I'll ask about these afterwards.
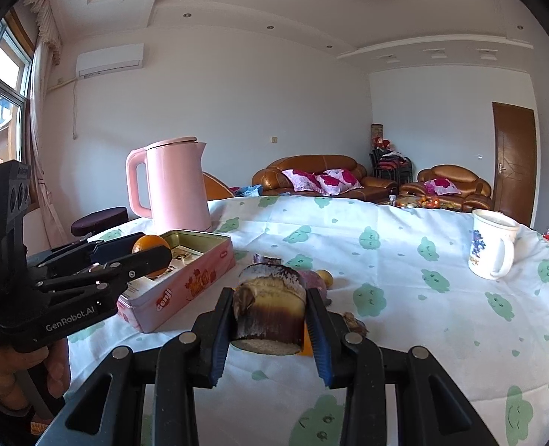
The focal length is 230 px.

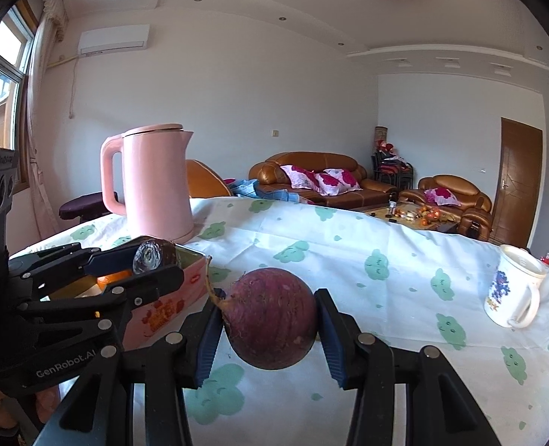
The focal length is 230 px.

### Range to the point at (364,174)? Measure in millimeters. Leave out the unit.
3639

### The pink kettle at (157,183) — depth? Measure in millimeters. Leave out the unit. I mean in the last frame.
364

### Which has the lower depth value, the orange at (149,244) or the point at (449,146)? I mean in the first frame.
orange at (149,244)

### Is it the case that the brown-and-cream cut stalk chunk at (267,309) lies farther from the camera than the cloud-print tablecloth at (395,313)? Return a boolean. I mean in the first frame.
false

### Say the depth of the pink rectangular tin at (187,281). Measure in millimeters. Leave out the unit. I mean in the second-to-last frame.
270

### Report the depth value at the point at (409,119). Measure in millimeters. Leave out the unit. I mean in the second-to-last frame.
3479

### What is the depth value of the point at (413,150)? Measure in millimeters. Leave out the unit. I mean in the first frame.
3600

